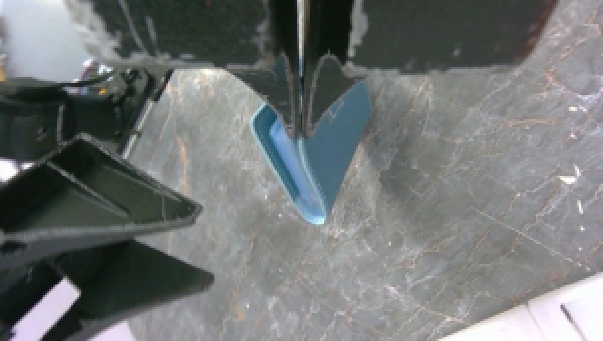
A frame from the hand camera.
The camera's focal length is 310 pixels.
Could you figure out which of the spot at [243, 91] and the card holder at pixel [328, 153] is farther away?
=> I think the spot at [243, 91].
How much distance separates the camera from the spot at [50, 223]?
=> Approximately 14.5 cm.
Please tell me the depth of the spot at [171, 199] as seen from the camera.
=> Maybe 16.7 cm.
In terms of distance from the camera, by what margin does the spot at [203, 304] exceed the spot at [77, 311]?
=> 18.4 cm, approximately.
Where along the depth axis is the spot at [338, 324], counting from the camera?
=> The depth is 28.5 cm.
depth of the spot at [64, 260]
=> Looks like 19.6 cm.
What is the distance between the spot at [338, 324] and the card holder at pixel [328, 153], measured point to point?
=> It comes to 18.9 cm.
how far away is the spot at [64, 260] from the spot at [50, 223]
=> Around 6.9 cm.
